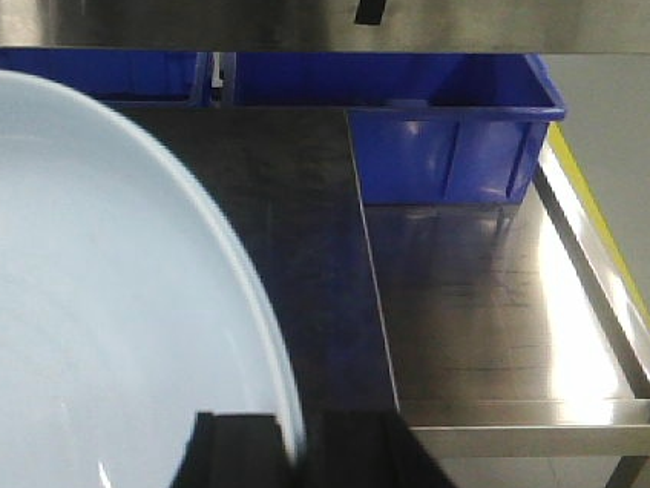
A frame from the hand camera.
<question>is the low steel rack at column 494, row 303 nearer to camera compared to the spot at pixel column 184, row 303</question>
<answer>No</answer>
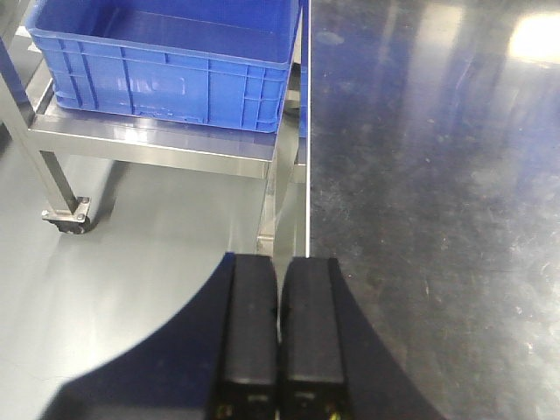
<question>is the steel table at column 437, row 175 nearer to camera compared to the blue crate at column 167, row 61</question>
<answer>Yes</answer>
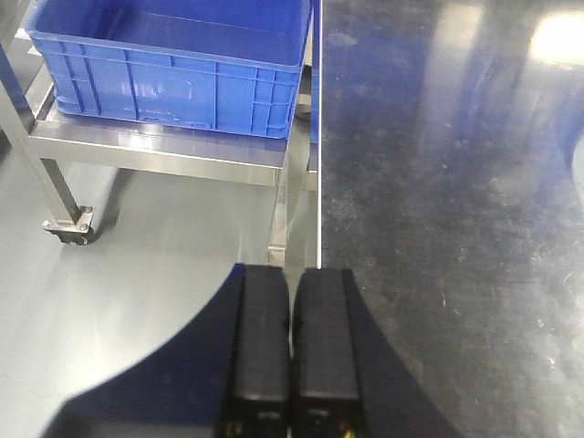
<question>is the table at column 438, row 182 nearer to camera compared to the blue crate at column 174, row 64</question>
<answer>Yes</answer>
